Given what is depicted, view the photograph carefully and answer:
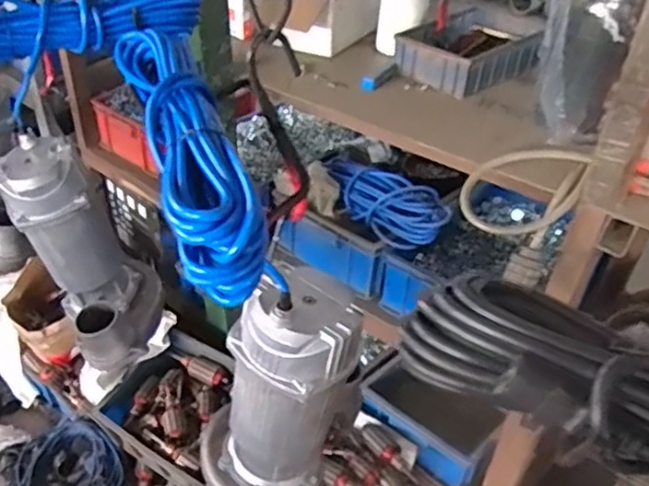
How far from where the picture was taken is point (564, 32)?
1044 millimetres

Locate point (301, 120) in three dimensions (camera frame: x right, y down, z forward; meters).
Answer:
(-0.068, -0.321, 1.772)

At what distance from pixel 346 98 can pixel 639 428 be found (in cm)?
104.8

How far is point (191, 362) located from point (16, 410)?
70.6 centimetres

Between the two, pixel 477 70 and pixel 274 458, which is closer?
pixel 274 458

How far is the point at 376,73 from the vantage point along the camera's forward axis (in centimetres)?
133.3

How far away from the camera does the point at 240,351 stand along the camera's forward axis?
0.70 meters

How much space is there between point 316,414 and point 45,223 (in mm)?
498

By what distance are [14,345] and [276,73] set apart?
4.064 feet

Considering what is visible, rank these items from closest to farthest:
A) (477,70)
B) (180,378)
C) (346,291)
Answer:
(346,291), (477,70), (180,378)

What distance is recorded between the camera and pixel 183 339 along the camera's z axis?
1663 millimetres

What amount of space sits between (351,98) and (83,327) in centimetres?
67.5

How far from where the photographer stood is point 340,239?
1.40 metres

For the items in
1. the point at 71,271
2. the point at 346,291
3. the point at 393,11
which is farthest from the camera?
the point at 393,11

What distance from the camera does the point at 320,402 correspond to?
708 millimetres

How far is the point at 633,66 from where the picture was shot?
86.3 centimetres

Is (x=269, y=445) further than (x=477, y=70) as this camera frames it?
No

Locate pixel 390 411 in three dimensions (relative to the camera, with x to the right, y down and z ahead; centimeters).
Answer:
(14.8, 39.9, 155.6)

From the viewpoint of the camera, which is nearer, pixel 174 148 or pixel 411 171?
pixel 174 148

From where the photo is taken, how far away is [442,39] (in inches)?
53.92

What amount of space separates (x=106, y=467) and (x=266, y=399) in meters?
1.02

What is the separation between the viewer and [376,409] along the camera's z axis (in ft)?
5.11

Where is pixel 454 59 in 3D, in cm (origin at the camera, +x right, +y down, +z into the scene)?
(21.9, -32.0, 124.2)
